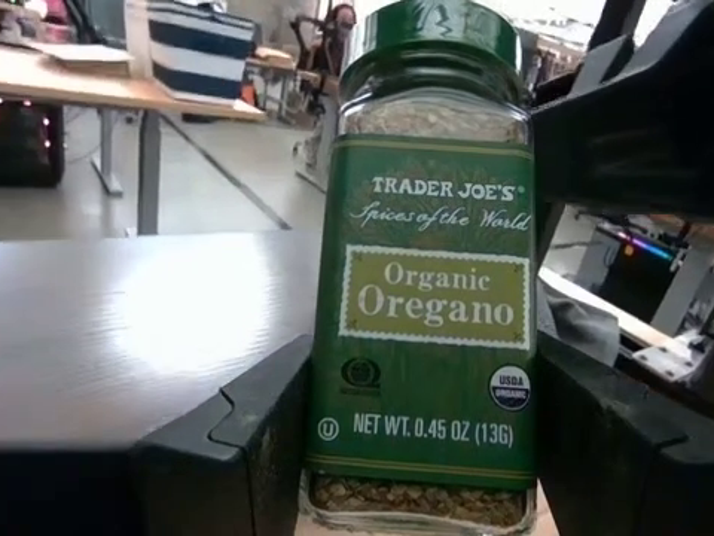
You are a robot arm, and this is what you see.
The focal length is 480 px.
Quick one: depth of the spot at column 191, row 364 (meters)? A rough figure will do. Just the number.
0.25

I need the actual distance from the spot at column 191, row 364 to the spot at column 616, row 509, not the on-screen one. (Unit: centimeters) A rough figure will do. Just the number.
22

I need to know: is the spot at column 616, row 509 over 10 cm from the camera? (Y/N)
N

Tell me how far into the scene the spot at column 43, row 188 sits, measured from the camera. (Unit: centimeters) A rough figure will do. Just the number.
278

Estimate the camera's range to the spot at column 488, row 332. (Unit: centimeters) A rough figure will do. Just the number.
9

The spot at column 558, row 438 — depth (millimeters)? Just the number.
85

